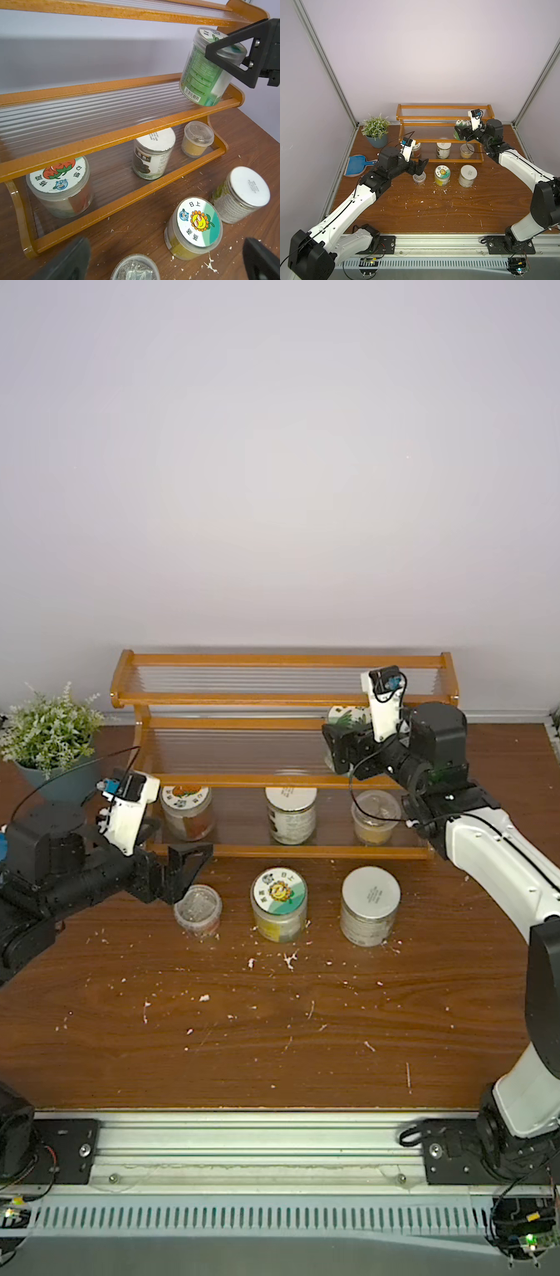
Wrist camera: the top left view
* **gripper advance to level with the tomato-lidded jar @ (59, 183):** 13 cm
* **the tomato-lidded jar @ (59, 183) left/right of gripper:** left
